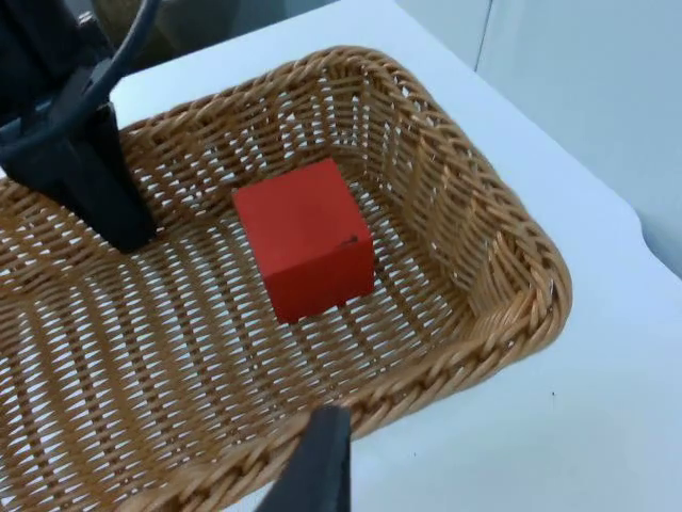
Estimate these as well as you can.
How far is the red cube at <306, 238> from me, looking through this camera? Use inches. Return JSON.
=> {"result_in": 11.2}
How far is the spot at pixel <106, 254> from me, looking through this camera? Use inches. Return JSON.
=> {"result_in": 14.2}
How far is the spot at pixel <329, 232> from me, looking through this camera? Use inches. Return JSON.
=> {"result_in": 11.3}
How far is the spot at pixel <288, 235> from me, looking through this camera? Use inches. Return JSON.
=> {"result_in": 11.2}
How far is the spot at pixel <679, 116> from me, looking through this camera? Use inches. Return JSON.
=> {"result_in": 23.5}
